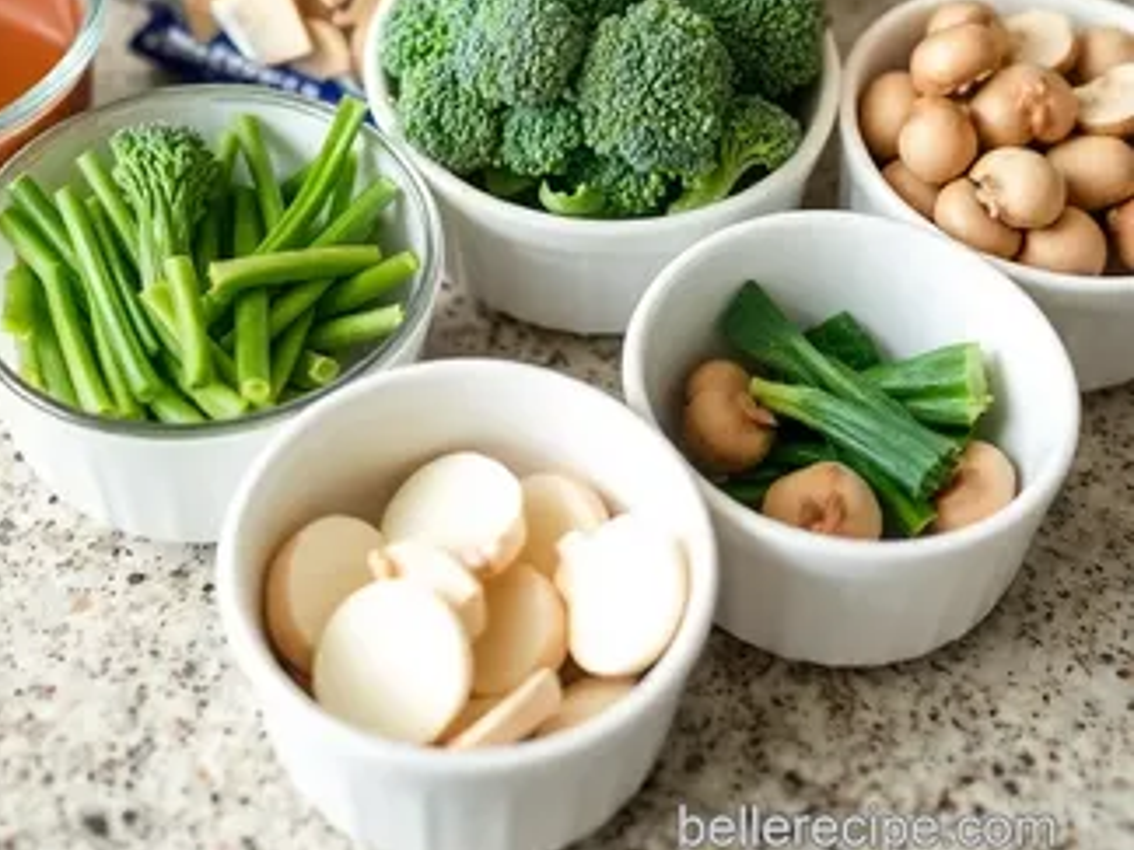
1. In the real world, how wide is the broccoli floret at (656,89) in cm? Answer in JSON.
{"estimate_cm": 4}
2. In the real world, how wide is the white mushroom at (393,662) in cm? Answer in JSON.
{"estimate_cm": 4}
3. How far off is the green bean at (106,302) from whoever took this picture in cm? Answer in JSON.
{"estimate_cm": 83}
